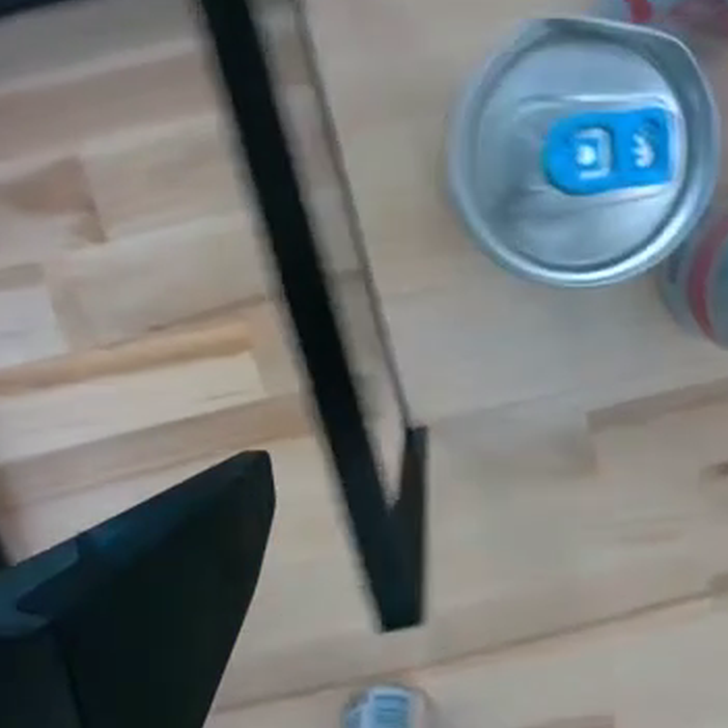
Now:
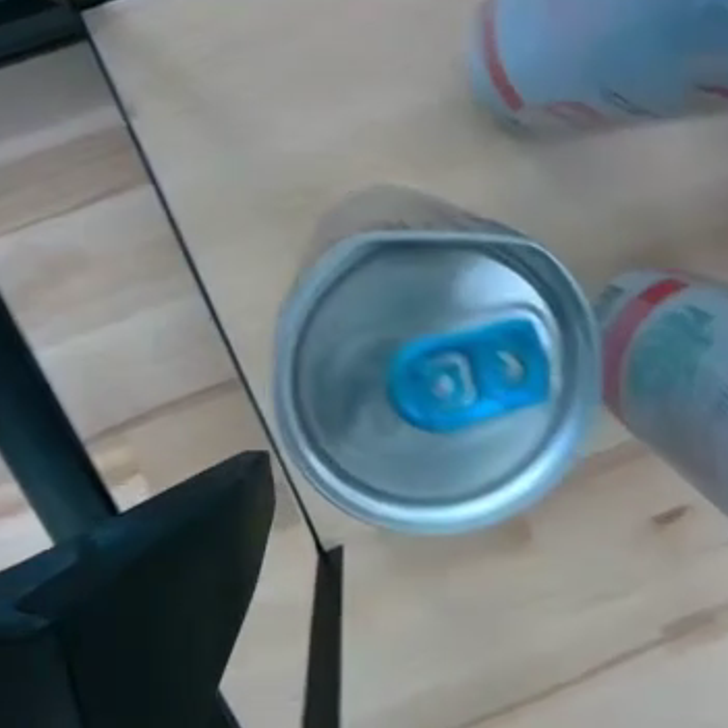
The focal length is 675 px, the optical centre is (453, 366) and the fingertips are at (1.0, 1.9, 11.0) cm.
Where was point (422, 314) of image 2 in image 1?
[579, 93]
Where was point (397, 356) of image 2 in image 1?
[555, 126]
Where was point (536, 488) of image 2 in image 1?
[652, 258]
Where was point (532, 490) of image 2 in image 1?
[648, 260]
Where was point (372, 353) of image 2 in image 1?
[535, 123]
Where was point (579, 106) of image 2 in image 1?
out of view
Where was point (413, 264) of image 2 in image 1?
[579, 51]
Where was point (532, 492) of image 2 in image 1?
[647, 262]
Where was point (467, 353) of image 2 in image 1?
[609, 131]
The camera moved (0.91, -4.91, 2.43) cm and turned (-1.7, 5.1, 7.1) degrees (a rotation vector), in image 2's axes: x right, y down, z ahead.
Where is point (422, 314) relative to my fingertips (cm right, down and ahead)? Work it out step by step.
In image 1: (579, 93)
Lens distortion: small
Without the rotation = (579, 93) rotated by (1.7, -5.1, -7.1) degrees = (483, 63)
Shift in y = 63 - 314 = -251 px
Pixels from centre = 63 - 366 = -303 px
Depth = (focal length · move down - pixels from centre · move ahead) / shift = (675 · (-4.91) - (-303) · 2.43) / (-251) = (-3314.25 - (-736.29)) / (-251) = -2577.96 / (-251) = 10.3 cm
Right of the camera = (x - centre x) · depth / focal length = (422 - 453) · 10.3 / 675 = -0.5 cm
Down from the camera = (y - centre y) · depth / focal length = (314 - 366) · 10.3 / 675 = -0.8 cm
From the fingertips = (right, down, depth) - fingertips = (-0.5, -0.8, 10.3) - (1.0, 1.9, 11.0) = (-1.5, -2.7, -0.7) cm
If I closed now, would that point be between the fingertips? no
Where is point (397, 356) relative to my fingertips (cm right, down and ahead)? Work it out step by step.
In image 1: (555, 126)
Lens distortion: small
Without the rotation = (555, 126) rotated by (1.7, -5.1, -7.1) degrees = (463, 98)
Shift in y = 98 - 356 = -258 px
Pixels from centre = 98 - 366 = -268 px
Depth = (focal length · move down - pixels from centre · move ahead) / shift = (675 · (-4.91) - (-268) · 2.43) / (-258) = (-3314.25 - (-651.24)) / (-258) = -2663.01 / (-258) = 10.3 cm
Right of the camera = (x - centre x) · depth / focal length = (397 - 453) · 10.3 / 675 = -0.9 cm
Down from the camera = (y - centre y) · depth / focal length = (356 - 366) · 10.3 / 675 = -0.2 cm
From the fingertips = (right, down, depth) - fingertips = (-0.9, -0.2, 10.3) - (1.0, 1.9, 11.0) = (-1.9, -2.1, -0.7) cm
If I closed now, would that point be between the fingertips? no
